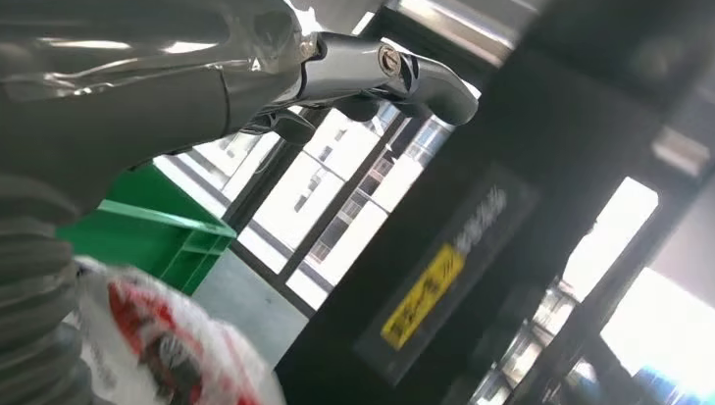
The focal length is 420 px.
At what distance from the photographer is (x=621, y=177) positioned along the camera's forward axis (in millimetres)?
329

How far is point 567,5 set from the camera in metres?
0.371

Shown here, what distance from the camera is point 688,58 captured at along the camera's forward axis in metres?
0.331

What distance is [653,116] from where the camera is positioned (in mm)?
331

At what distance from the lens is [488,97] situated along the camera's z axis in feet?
1.233

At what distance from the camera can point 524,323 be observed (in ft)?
1.090
